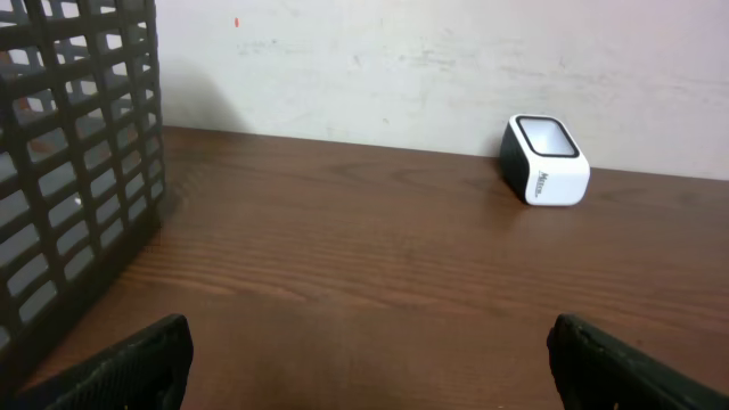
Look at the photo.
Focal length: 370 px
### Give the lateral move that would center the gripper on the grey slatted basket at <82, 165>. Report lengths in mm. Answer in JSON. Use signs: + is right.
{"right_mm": -187}

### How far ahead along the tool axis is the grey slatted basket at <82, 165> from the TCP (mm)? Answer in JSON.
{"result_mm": 157}

